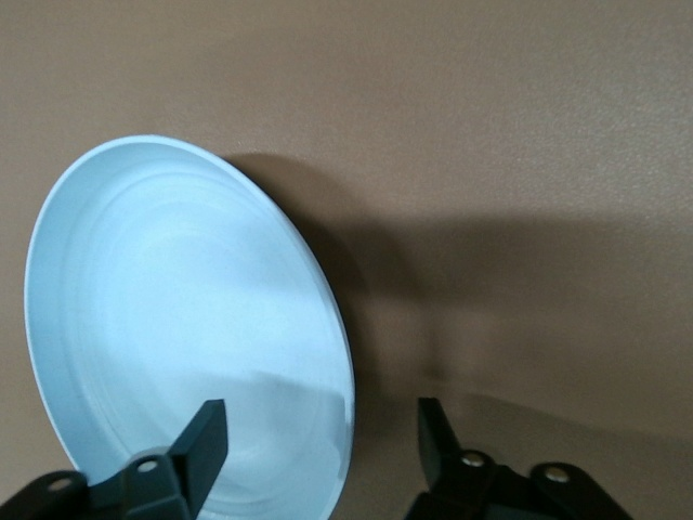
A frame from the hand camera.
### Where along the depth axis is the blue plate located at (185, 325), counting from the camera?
21 cm

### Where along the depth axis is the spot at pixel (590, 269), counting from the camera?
13 cm

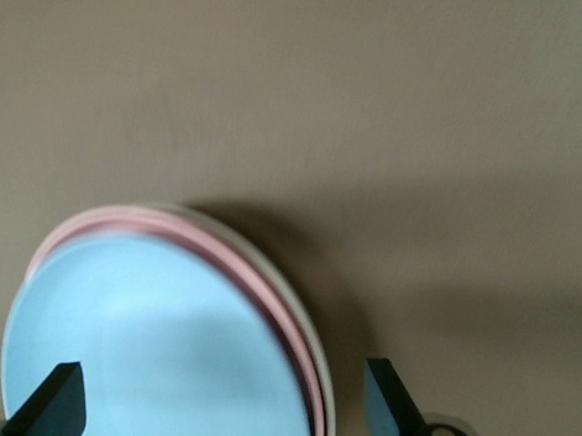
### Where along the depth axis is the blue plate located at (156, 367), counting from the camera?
27 cm

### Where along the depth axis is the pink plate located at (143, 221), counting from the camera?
23 cm

